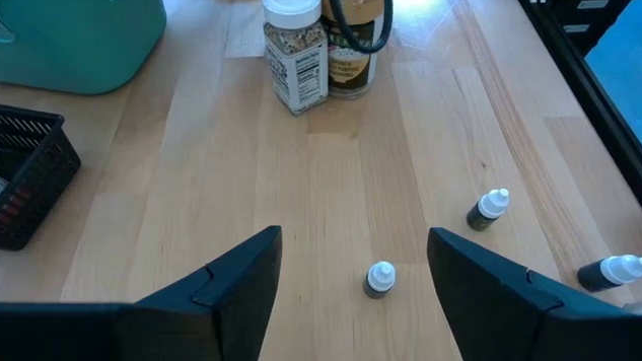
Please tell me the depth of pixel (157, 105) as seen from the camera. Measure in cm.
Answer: 33.8 cm
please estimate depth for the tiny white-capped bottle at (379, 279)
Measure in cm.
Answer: 21.0 cm
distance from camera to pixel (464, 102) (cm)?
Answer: 33.6 cm
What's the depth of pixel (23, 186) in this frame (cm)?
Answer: 24.0 cm
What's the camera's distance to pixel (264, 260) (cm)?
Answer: 8.3 cm
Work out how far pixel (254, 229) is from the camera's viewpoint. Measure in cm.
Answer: 26.8 cm
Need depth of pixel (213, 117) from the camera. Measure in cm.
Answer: 33.0 cm
